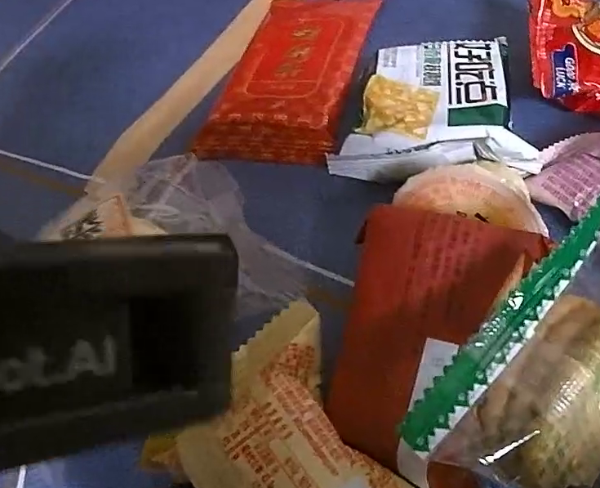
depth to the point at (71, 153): 9 in.
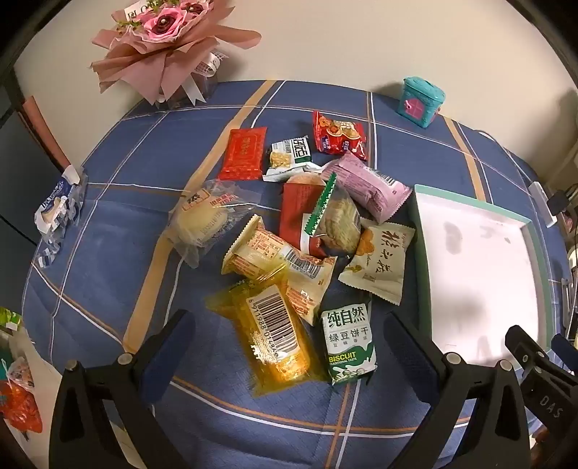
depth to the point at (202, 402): 6 in.
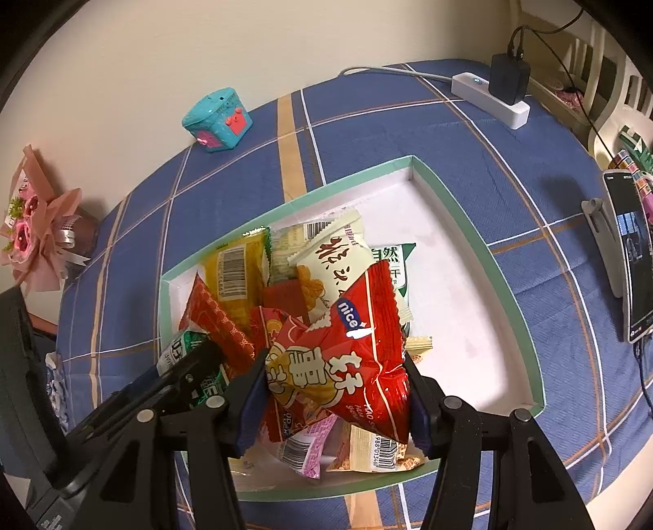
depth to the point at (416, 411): 3 in.
